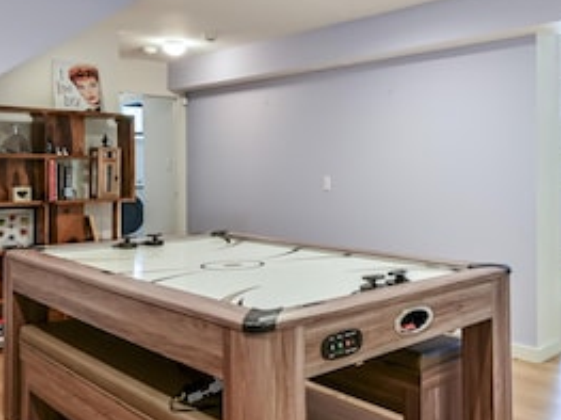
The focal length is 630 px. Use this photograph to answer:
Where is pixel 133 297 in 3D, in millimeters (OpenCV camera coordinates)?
(-455, 282, 2269)

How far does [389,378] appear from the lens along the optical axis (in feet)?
8.18

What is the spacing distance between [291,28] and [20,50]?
1849mm

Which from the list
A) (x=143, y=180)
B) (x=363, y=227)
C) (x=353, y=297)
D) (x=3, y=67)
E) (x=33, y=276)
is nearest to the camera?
(x=353, y=297)

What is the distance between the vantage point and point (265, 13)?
4394 mm

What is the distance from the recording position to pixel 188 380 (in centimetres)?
237

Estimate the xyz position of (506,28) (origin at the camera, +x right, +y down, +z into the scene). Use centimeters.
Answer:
(131, -105, 341)

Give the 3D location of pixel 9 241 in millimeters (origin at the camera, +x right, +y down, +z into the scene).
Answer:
(-1690, 190, 4646)

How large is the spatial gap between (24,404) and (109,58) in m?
2.98

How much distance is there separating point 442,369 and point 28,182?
333 centimetres

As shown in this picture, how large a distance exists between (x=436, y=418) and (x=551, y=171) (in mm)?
1825

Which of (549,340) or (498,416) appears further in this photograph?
(549,340)

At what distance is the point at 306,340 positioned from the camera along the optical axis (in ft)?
5.94

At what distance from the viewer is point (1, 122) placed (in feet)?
16.0

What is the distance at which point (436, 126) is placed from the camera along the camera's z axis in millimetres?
4084

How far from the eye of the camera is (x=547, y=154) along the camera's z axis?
3.51 metres

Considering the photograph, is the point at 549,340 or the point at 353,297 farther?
the point at 549,340

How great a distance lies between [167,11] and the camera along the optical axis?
14.6ft

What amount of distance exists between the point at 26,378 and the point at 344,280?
162 centimetres

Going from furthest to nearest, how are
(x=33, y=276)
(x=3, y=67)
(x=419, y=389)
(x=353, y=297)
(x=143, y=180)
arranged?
(x=143, y=180)
(x=3, y=67)
(x=33, y=276)
(x=419, y=389)
(x=353, y=297)

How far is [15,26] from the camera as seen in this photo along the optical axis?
148 inches

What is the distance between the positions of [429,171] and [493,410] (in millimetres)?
2109

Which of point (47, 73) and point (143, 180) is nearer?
point (47, 73)
